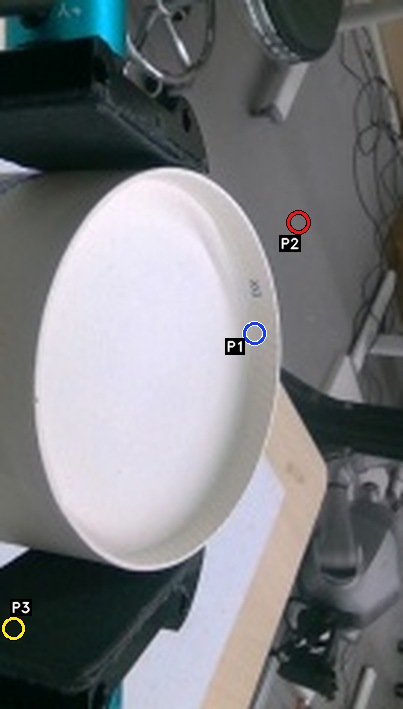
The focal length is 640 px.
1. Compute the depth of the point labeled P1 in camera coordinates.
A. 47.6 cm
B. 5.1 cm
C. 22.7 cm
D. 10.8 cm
D.
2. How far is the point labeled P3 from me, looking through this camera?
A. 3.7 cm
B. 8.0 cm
B.
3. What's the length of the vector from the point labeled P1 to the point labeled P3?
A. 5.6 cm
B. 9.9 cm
A.
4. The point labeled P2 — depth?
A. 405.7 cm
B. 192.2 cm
B.
